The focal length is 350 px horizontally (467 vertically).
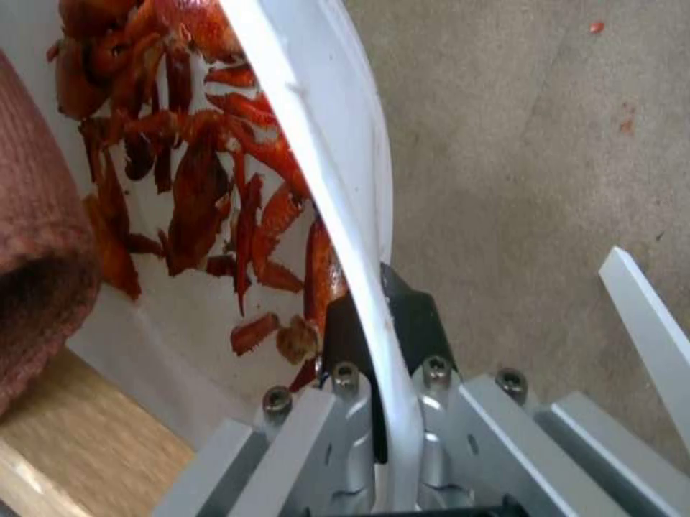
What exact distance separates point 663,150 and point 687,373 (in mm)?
354

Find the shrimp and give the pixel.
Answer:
(201, 188)

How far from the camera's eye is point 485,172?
0.73 metres

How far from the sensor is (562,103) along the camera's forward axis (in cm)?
64.8

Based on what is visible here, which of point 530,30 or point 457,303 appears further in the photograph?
point 457,303

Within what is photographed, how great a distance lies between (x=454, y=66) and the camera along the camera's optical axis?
2.270 ft

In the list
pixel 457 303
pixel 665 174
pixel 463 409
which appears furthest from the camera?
pixel 457 303

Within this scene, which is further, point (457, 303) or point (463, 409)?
point (457, 303)

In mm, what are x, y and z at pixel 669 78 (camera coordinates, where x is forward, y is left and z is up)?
(590, -555, 238)

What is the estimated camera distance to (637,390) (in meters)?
0.74

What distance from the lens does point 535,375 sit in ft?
2.67

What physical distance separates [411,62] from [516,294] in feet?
1.44

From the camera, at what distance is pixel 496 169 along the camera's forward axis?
718 mm

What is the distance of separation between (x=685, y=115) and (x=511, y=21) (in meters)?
0.32

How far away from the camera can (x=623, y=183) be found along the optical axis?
2.135 ft

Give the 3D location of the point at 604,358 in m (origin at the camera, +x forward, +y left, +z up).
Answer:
(0.746, -0.559, -0.152)

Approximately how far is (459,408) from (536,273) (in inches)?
30.12

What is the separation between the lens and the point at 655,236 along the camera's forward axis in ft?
2.16
